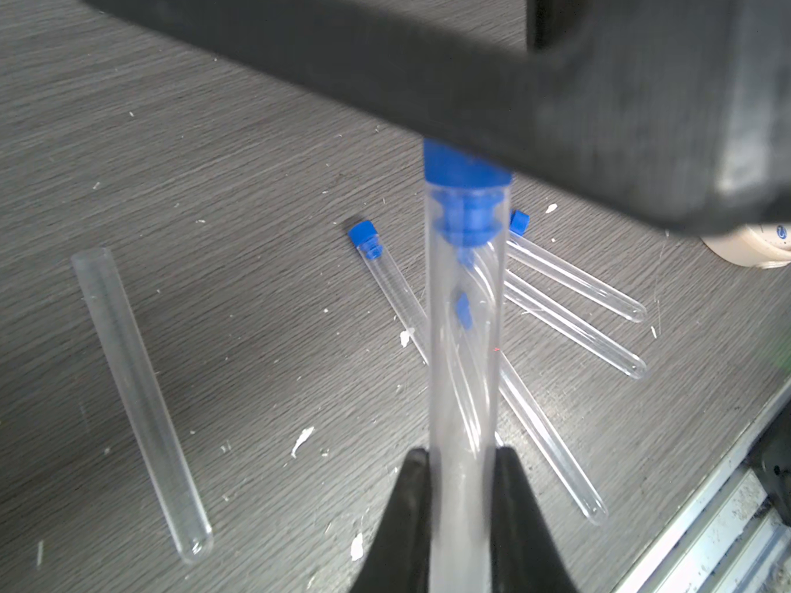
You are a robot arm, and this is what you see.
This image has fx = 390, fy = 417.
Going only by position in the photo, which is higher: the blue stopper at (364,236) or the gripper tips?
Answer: In the photo, the blue stopper at (364,236) appears higher than the gripper tips.
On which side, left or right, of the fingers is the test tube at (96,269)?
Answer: The answer is left.
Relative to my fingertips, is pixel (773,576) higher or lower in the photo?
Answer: In the photo, pixel (773,576) appears lower than the fingertips.
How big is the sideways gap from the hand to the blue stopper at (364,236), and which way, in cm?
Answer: 5.1 centimeters left, approximately.
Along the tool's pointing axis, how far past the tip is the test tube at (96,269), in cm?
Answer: 10.9 centimeters or so.
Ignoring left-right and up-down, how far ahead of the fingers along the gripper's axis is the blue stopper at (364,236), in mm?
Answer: Still 149 millimeters.
